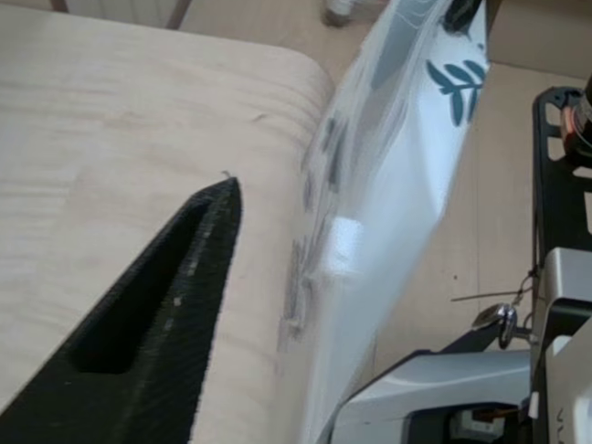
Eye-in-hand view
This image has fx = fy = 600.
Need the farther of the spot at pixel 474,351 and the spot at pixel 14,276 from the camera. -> spot at pixel 474,351
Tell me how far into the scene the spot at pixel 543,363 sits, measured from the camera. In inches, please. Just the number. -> 18.8
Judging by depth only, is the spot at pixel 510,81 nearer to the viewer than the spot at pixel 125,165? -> nope
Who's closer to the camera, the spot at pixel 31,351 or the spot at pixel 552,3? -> spot at pixel 31,351
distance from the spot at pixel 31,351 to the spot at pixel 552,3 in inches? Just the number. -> 53.3
